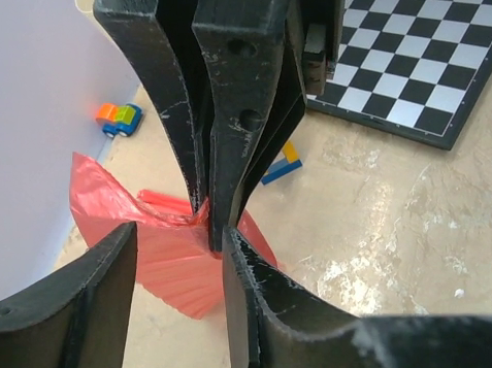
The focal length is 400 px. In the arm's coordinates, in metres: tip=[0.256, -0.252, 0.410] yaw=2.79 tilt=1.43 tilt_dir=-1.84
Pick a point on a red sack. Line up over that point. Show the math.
Red sack: pixel (105, 201)
Spot straight below the gripper: (353, 358)
Error right in the picture ≈ -0.043 m
Error up in the picture ≈ 0.027 m
Picture right, in the arm's axes = (cos(yaw), sin(yaw)) = (cos(2.79), sin(2.79)) = (-0.939, 0.344)
Picture up, in the arm's axes = (-sin(yaw), cos(yaw)) = (-0.344, -0.939)
Move = error right × picture right + error up × picture up = -0.043 × (-0.939, 0.344) + 0.027 × (-0.344, -0.939) = (0.031, -0.040) m
Goal = tip + move = (0.256, -0.252) + (0.031, -0.040) = (0.287, -0.292) m
Length of the move = √(0.031² + (-0.040)²) = 0.051 m
Lined up before moving (within 0.02 m)? 0.051 ≥ 0.02, so no
